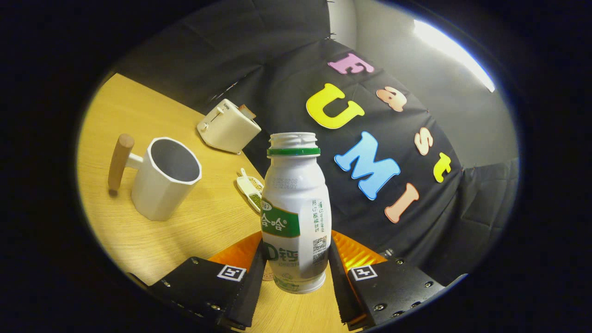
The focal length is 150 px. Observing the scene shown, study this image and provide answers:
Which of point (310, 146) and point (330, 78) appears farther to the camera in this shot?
point (330, 78)

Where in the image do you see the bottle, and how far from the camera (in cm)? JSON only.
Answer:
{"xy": [294, 212], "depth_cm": 9.4}

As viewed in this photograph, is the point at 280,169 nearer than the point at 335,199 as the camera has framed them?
Yes

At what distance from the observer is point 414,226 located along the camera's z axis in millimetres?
759

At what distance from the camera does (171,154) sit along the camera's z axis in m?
0.148

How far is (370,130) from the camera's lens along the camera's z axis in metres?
0.812

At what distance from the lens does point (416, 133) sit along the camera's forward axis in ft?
2.588

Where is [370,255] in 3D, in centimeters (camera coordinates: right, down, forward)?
(5.3, 7.1, 8.9)

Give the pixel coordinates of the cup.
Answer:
(163,182)

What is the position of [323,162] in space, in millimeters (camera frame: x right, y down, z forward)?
(132, -65, 821)

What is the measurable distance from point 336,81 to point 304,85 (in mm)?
226

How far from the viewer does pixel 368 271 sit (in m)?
0.064

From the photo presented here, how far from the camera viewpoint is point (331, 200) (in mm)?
809

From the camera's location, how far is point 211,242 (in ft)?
0.671

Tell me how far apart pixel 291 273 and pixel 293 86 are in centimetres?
106.4

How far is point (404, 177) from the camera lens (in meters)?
0.785

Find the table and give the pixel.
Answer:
[152, 240]

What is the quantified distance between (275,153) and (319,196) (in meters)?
0.044

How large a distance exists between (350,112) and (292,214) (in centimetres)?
91.7

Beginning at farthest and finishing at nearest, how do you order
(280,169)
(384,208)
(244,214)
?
(384,208) → (244,214) → (280,169)
